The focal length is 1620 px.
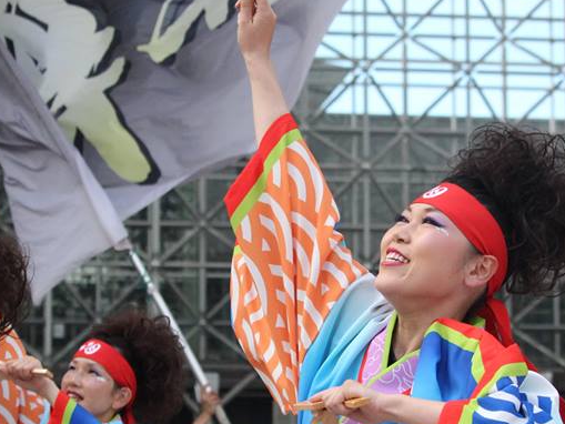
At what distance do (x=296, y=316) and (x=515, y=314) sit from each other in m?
16.6

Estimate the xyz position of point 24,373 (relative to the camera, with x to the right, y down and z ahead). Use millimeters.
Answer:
(-647, 406, 4067)

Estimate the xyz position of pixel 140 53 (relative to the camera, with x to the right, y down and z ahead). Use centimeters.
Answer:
(-62, -68, 703)

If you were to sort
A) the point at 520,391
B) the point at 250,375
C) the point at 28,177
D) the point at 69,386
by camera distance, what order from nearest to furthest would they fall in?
the point at 520,391 → the point at 69,386 → the point at 28,177 → the point at 250,375

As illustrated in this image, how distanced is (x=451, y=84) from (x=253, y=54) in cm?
1664

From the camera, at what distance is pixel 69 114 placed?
689cm

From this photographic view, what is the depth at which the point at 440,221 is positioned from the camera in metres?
2.98

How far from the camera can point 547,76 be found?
19829 mm

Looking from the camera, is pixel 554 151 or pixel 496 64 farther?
pixel 496 64

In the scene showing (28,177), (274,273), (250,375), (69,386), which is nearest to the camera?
(274,273)

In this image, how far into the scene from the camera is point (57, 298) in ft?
61.0

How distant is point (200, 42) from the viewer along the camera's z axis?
7018mm

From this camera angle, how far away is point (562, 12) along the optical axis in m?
20.1

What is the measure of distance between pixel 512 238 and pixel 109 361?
9.36ft

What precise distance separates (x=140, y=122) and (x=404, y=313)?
413cm

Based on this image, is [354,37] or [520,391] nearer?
[520,391]

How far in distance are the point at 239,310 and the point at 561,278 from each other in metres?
0.64

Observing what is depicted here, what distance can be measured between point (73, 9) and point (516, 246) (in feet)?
14.1

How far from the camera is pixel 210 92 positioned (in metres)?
6.98

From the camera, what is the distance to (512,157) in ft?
10.1

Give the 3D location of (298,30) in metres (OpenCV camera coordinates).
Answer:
(0.07, -0.80, 7.14)

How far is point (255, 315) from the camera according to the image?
3.19m

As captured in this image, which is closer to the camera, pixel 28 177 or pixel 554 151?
pixel 554 151
